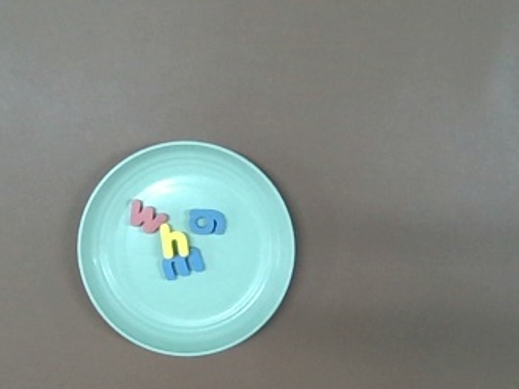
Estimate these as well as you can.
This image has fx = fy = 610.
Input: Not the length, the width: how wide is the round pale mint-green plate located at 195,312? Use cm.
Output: 19.8cm
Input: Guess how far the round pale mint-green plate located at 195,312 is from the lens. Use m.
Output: 0.587m
